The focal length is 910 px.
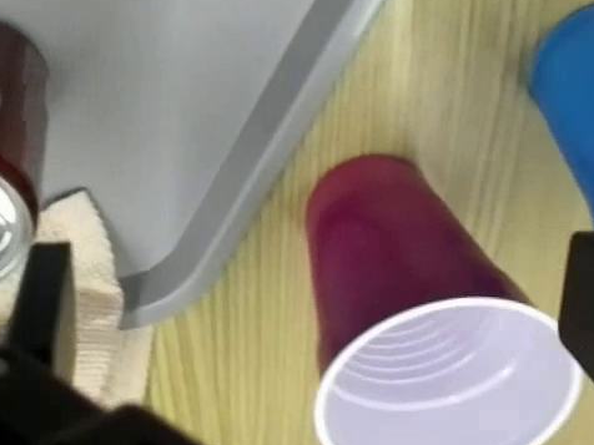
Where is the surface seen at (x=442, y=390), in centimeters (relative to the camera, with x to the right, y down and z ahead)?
(5.6, 6.7, 38.5)

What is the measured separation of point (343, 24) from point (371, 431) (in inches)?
6.23

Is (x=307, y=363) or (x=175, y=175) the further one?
(x=307, y=363)

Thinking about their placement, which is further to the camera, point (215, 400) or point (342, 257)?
point (215, 400)

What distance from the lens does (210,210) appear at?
0.40 m

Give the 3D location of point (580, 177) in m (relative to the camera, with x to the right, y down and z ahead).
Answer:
(0.099, -0.017, 0.344)

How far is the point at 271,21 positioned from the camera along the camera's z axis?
0.36 metres

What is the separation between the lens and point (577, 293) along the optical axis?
6.56 inches

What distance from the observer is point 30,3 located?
338 millimetres

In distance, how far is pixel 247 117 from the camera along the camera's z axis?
0.39 meters

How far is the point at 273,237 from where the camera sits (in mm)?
430

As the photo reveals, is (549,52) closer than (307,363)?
Yes

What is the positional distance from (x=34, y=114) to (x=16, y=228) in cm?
5.4

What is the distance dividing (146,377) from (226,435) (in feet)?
0.22

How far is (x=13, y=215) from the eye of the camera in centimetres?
27.2

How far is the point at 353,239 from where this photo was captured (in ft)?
1.18

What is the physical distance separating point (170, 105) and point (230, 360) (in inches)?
6.07

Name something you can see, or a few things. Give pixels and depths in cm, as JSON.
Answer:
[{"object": "maroon cup", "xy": [391, 243], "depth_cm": 34.7}]
